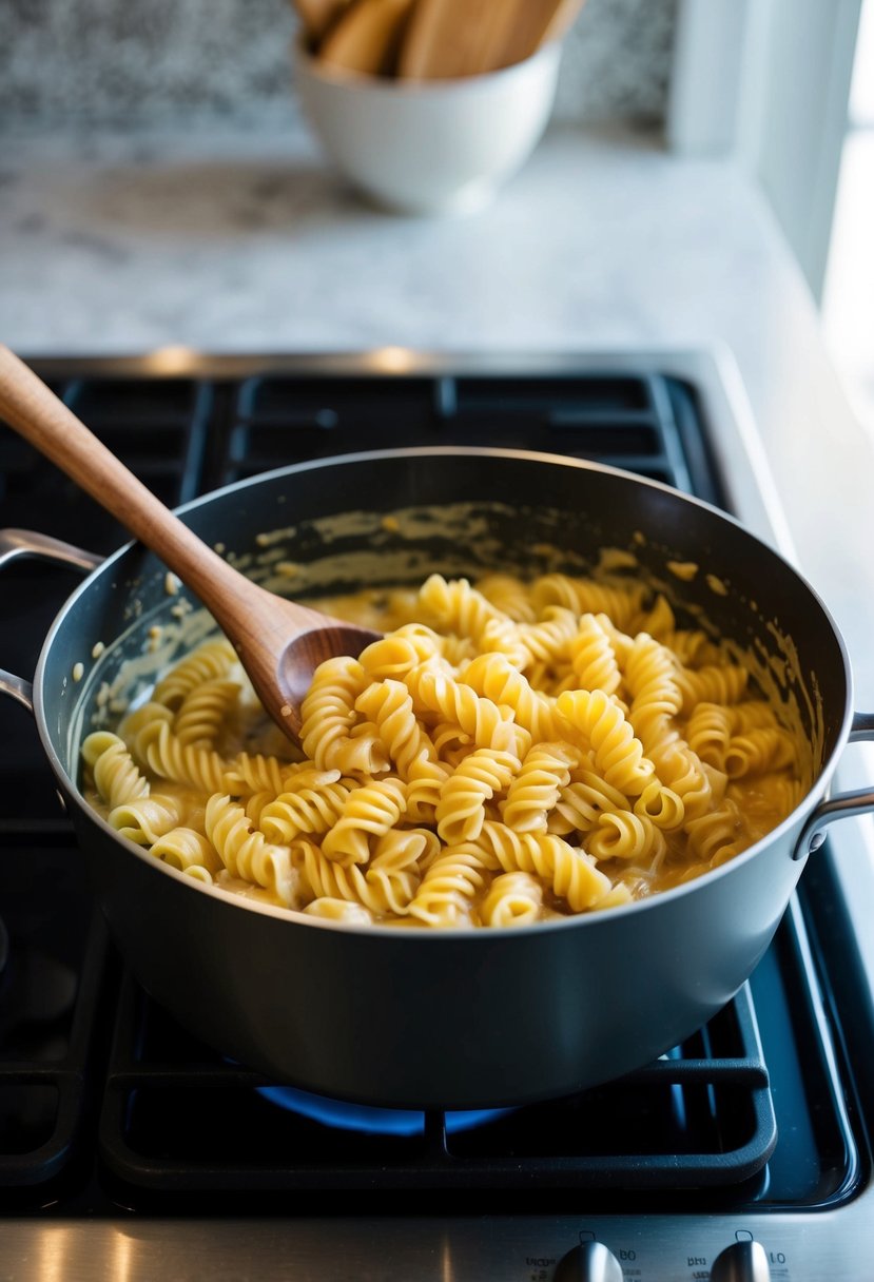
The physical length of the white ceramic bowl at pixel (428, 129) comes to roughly 135 millimetres.
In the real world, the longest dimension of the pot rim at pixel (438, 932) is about 278 millimetres.
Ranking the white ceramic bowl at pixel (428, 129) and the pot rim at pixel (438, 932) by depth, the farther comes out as the white ceramic bowl.
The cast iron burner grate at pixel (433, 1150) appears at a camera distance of 743 millimetres.
